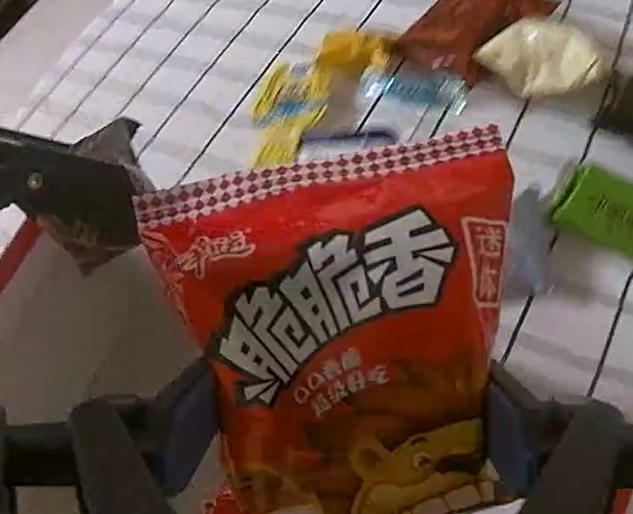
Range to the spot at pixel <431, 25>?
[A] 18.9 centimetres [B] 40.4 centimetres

[B]

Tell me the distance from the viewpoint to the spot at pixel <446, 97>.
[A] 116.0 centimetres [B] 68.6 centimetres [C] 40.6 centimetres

[C]

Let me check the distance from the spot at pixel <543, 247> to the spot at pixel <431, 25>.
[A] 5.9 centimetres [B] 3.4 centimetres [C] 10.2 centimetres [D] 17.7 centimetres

[D]

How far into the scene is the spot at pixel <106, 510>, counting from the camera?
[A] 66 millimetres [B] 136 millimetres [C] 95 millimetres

[A]

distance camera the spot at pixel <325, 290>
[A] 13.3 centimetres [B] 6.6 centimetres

[A]

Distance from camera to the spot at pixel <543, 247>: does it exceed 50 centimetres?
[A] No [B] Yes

[A]

